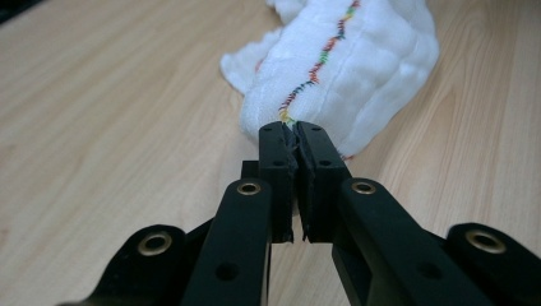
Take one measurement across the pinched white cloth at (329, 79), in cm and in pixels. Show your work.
True span ≈ 16.1 cm
Edges: (227, 79), (425, 79)
Span in pixels = 425 - 227 = 198 px
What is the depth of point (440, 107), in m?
0.220
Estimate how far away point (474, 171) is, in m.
0.188
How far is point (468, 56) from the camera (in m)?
0.251
